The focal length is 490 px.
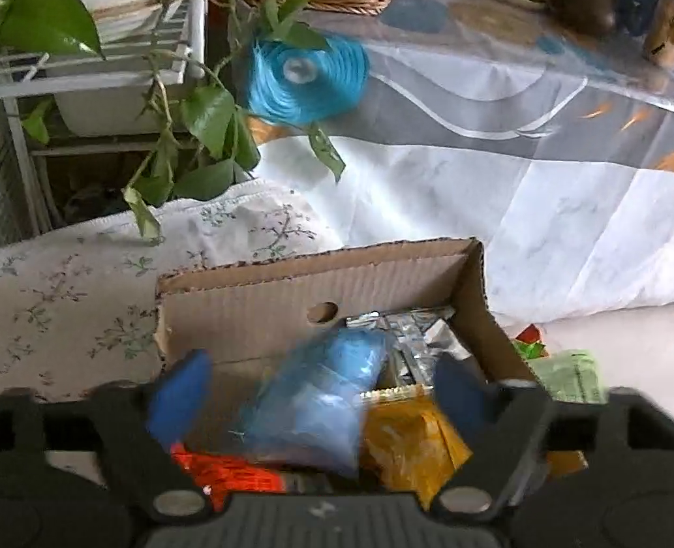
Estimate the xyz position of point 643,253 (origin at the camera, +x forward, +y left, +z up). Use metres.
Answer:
(0.639, -0.469, 0.025)

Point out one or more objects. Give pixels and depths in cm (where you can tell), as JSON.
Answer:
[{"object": "blurred blue packet", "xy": [320, 406]}, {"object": "covered table", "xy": [556, 68], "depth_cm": 41.1}, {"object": "orange-red packet", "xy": [224, 473], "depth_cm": 18.1}, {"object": "long yellow packet", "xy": [413, 440], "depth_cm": 19.7}, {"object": "white rack", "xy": [99, 60]}, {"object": "open cardboard box", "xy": [255, 309], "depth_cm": 25.8}]

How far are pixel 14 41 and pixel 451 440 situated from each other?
0.291 metres

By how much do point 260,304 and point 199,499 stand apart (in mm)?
197

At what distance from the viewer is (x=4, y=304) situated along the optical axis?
1.005 ft

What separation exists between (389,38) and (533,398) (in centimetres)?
36.5

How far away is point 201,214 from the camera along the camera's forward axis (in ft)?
1.328

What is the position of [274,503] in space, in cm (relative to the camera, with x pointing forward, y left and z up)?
(6.1, 0.8, -3.1)

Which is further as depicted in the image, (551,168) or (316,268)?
(551,168)

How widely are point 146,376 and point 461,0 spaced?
1.781 feet

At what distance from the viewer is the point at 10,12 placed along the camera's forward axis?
0.191 metres

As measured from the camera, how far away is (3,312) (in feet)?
0.988

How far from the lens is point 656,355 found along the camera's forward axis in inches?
28.01

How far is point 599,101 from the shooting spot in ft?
1.412

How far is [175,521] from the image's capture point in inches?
2.26

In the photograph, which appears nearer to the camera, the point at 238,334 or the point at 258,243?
the point at 238,334

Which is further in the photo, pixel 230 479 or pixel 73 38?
pixel 73 38

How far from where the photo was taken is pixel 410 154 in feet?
1.504
